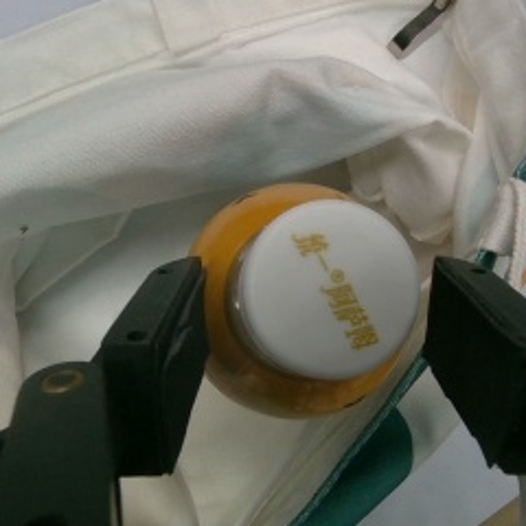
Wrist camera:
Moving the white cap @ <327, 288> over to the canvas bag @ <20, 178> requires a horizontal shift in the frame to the left.
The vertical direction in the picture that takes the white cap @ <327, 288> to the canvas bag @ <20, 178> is up.
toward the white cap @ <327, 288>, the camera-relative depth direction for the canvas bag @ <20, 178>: closer
